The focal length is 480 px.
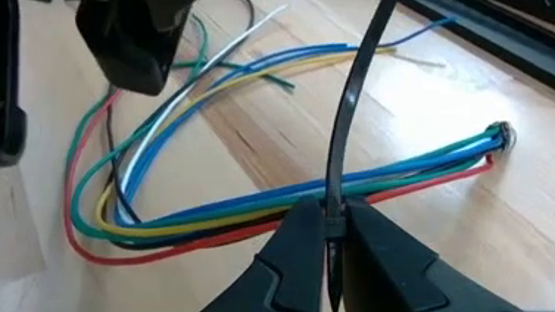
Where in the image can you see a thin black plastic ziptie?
(354, 84)

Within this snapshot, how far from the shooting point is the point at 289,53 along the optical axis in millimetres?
304

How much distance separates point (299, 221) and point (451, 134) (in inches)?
7.14

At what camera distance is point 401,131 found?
0.249m

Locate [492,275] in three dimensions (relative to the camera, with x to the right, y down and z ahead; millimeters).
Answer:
(84, 47, 184)

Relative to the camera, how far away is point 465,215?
0.678 feet

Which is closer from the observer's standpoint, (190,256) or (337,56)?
(190,256)

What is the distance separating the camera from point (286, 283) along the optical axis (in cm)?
6.7

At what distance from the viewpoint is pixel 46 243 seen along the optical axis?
7.73 inches

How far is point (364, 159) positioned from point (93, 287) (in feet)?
0.430

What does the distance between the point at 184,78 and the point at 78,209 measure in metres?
0.106

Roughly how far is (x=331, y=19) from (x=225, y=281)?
0.222 m

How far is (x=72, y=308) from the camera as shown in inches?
6.91

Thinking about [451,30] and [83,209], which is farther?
[451,30]

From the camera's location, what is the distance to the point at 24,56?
30.0 cm

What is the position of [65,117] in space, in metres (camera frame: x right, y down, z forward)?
(-0.112, -0.021, 0.256)

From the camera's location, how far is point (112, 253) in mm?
193

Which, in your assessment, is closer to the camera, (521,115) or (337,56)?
(521,115)
